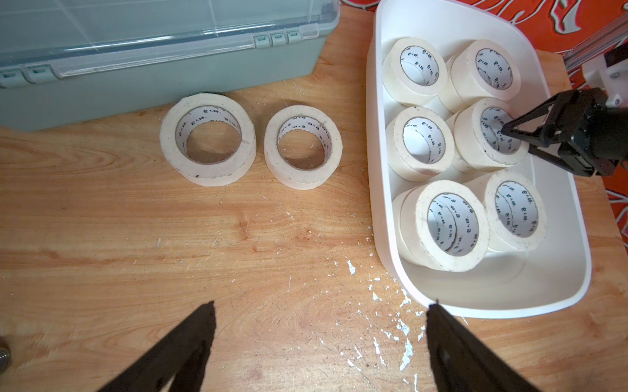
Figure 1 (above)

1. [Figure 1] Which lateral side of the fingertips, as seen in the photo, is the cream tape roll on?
right
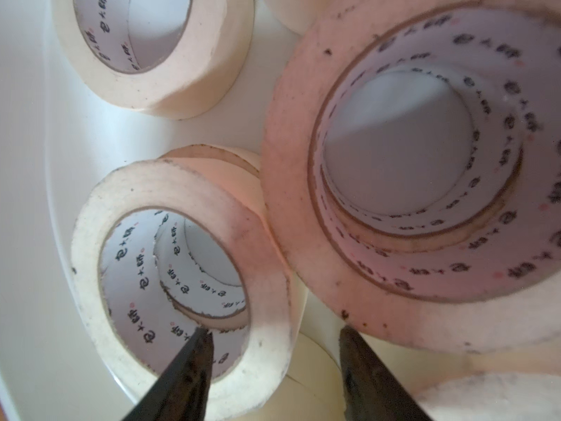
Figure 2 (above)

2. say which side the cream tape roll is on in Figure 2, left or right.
left
